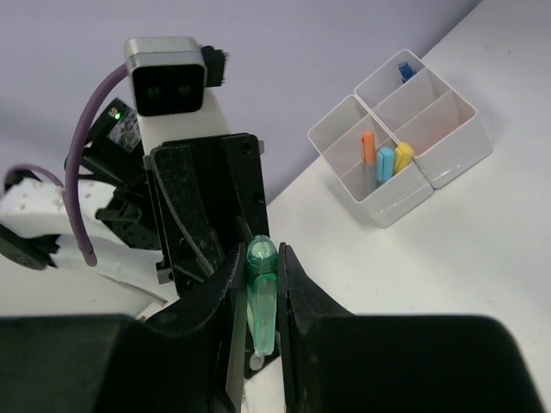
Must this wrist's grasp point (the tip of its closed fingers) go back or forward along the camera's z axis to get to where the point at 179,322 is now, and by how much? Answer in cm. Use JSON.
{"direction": "back", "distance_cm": 7.8}

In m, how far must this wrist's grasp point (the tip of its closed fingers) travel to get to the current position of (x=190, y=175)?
0.081

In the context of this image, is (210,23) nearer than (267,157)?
Yes

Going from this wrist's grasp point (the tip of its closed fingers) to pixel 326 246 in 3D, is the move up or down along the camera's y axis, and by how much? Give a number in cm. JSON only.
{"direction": "down", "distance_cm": 4.3}

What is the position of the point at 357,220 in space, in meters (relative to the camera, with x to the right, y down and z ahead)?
(0.131, 0.019, 0.557)

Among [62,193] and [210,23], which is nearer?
[62,193]

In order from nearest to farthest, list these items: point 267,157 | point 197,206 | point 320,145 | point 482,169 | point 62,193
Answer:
point 197,206 → point 62,193 → point 482,169 → point 320,145 → point 267,157

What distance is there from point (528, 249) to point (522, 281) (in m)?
0.038

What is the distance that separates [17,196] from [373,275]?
0.470 m

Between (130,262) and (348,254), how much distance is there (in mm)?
325

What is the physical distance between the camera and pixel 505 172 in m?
0.423

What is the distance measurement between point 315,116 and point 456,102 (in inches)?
13.05

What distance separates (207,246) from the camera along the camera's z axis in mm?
191

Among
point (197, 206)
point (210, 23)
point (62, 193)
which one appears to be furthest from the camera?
point (210, 23)

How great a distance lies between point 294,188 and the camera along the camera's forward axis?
75.3cm

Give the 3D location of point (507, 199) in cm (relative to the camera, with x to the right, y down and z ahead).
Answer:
(27.4, -1.2, 40.1)

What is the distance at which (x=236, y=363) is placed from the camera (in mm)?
87

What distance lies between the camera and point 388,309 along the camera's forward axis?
1.406 ft

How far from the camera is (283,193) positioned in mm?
767

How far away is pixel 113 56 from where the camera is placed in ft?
1.955

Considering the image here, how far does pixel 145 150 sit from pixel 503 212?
395mm

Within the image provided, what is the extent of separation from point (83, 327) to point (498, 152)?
1.719 ft

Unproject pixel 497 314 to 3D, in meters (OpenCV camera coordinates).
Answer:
(0.222, 0.107, 0.340)

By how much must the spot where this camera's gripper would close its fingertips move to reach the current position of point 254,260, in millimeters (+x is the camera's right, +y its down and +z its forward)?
(-3, 0, -20)

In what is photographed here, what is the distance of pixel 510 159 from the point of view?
42.8cm

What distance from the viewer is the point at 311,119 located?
734 millimetres

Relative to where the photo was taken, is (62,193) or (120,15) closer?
(62,193)
